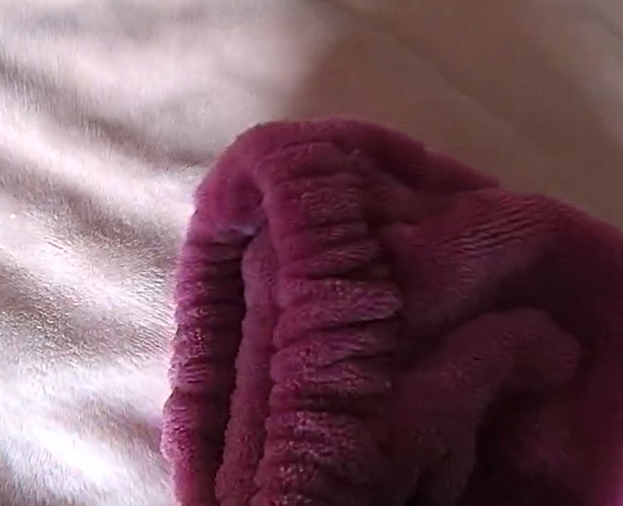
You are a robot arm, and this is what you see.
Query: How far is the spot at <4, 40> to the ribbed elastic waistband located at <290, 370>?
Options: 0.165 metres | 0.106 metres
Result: 0.165 metres
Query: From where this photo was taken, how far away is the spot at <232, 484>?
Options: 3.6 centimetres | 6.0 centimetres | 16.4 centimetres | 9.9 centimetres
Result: 9.9 centimetres
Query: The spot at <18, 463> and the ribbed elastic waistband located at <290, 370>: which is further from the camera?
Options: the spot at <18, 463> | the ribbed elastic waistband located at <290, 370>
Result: the spot at <18, 463>
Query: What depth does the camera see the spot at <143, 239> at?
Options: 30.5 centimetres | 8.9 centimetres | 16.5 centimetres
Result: 16.5 centimetres
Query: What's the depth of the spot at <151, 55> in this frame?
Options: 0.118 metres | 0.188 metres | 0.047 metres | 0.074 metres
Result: 0.188 metres
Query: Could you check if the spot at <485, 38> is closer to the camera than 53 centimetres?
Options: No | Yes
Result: Yes
